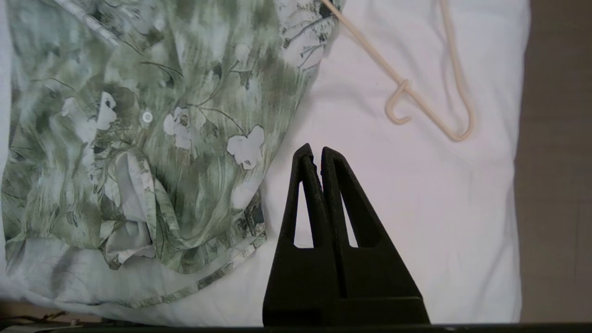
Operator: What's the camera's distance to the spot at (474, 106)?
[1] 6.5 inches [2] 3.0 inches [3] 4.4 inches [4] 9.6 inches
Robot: [4]
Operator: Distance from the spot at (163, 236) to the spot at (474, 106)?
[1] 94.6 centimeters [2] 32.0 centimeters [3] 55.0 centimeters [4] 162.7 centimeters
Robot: [2]
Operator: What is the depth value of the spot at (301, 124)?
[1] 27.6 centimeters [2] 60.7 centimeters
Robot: [1]
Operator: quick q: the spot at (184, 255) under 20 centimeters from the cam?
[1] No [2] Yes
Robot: [1]
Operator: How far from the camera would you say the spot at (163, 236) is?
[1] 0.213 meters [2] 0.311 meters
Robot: [2]
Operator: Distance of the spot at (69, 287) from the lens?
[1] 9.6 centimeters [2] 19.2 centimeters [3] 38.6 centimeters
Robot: [3]
